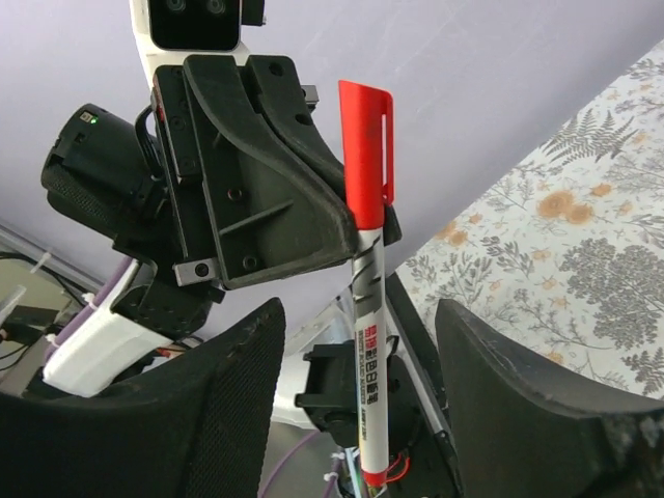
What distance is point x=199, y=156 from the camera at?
19.5 centimetres
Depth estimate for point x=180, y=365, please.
9.2 centimetres
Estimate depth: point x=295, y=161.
15.8 centimetres
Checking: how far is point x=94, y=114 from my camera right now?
25.4 centimetres
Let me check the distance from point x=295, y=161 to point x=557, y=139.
57.3 centimetres
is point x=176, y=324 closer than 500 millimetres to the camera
yes
